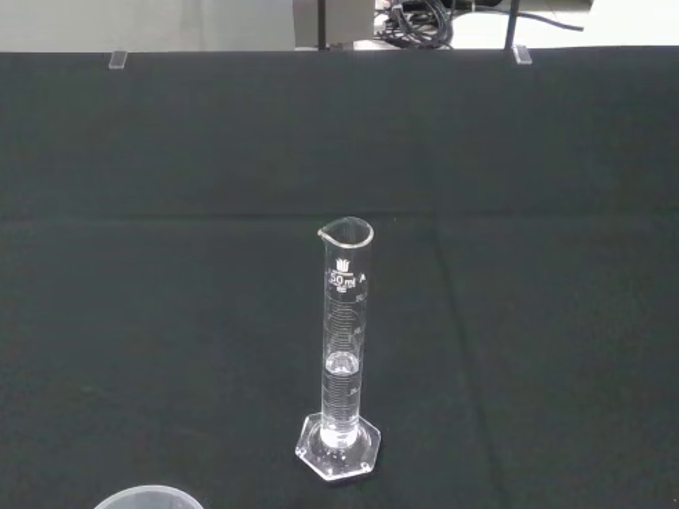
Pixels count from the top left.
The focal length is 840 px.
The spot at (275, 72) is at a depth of 1023 millimeters.
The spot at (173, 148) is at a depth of 892 millimeters.
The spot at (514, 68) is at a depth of 1049 millimeters.
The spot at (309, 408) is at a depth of 632 millimeters.
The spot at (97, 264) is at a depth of 746 millimeters.
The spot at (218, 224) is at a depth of 796 millimeters.
